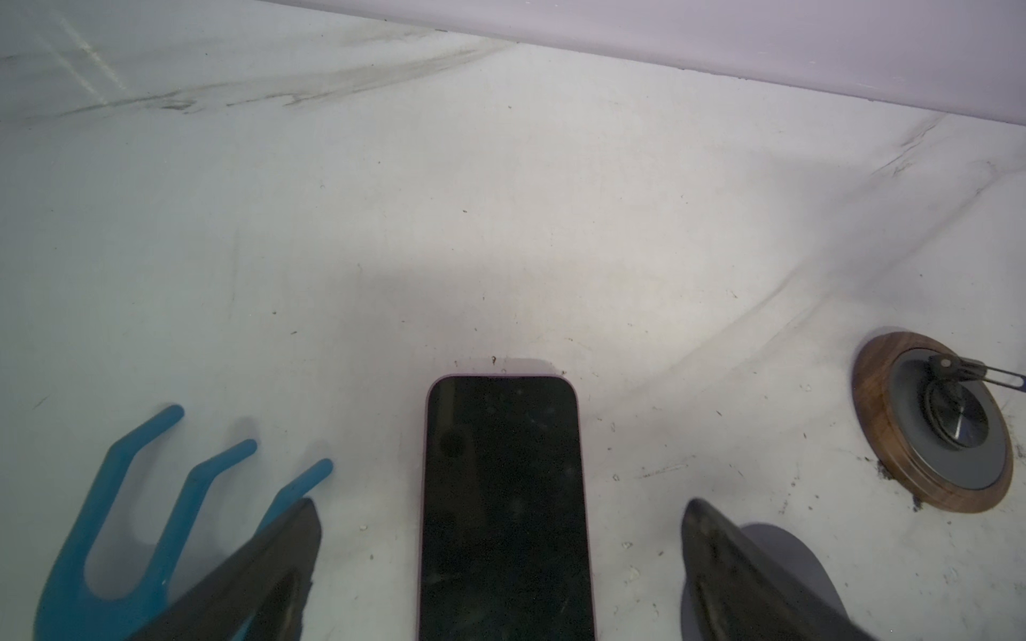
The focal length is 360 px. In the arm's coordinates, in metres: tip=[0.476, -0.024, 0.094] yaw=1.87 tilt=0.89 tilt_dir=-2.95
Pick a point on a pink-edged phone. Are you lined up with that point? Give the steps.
Pink-edged phone: pixel (502, 555)
Where the gripper would land if lowered vertically: (485, 505)
Error right in the image ≈ 0.007 m
Error up in the image ≈ -0.018 m
Image right, in the arm's axes = (cos(yaw), sin(yaw)) = (cos(1.87), sin(1.87)) = (-0.295, 0.956)
Image up, in the arm's axes = (-sin(yaw), cos(yaw)) = (-0.956, -0.295)
Move = error right × image right + error up × image up = 0.007 × (-0.295, 0.956) + (-0.018) × (-0.956, -0.295) = (0.015, 0.012) m
Goal = tip + move = (0.476, -0.024) + (0.015, 0.012) = (0.491, -0.012) m
Distance to move = √(0.015² + 0.012²) = 0.019 m
Lined up (within 0.02 m)? 0.019 < 0.02, so yes
